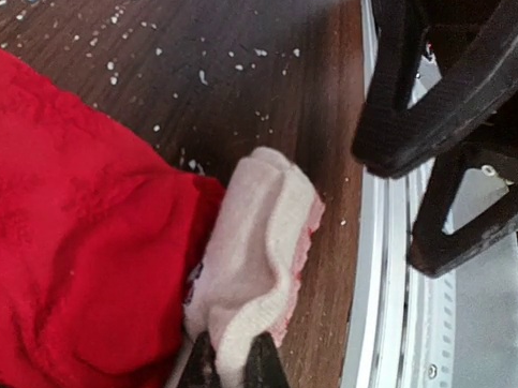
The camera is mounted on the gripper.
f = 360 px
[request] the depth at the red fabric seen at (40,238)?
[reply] 8.0 centimeters
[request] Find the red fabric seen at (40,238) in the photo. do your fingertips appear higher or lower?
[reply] Lower
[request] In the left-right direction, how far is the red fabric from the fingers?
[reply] Left by 4.8 centimeters
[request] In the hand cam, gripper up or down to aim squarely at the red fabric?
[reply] Up
